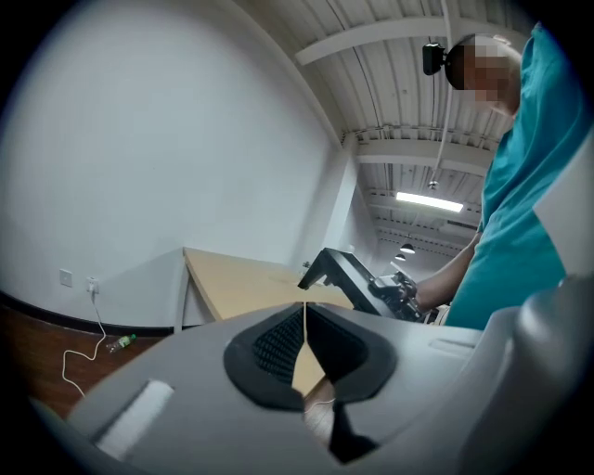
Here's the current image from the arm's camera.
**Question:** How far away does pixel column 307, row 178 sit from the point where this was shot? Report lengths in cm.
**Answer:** 144.7 cm

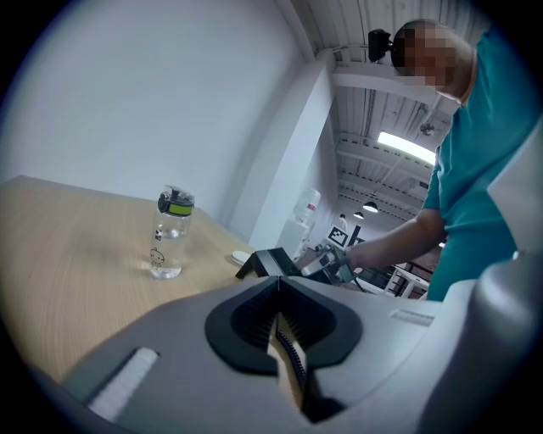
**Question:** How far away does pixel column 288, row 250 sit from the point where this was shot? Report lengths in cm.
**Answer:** 141.1 cm

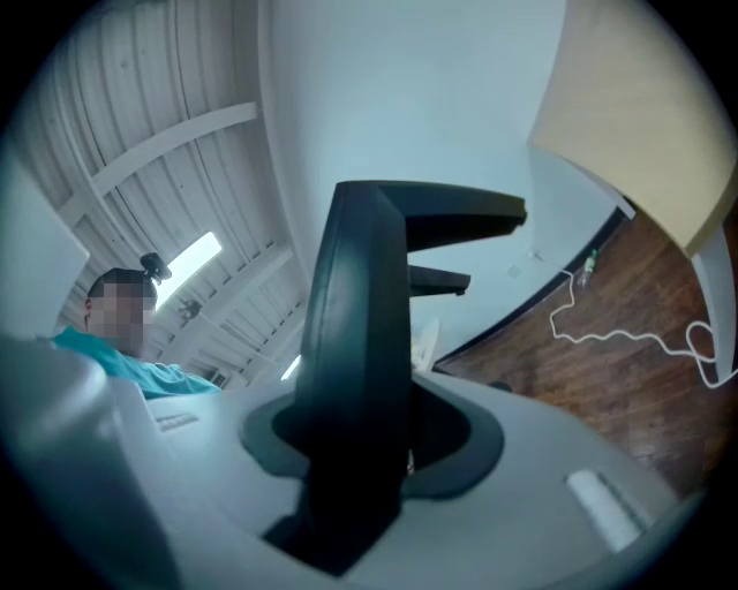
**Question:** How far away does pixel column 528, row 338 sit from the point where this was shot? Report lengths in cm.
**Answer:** 92.7 cm

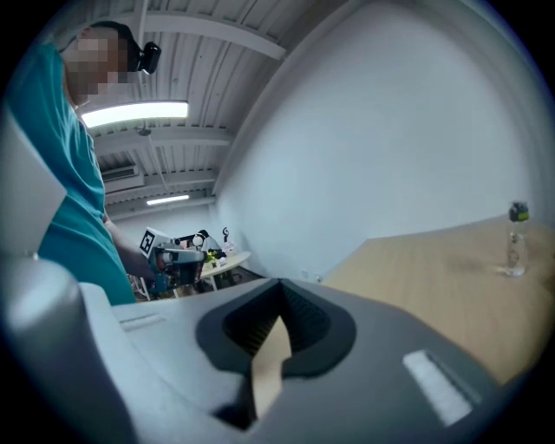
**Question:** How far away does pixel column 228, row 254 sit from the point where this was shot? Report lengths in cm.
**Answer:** 144.4 cm

